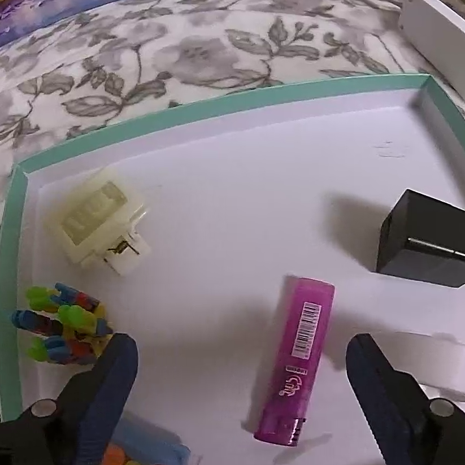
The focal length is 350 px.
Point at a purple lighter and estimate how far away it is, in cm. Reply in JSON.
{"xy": [283, 417], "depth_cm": 14.0}
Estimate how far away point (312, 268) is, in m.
0.18
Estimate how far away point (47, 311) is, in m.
0.14
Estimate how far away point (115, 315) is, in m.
0.18
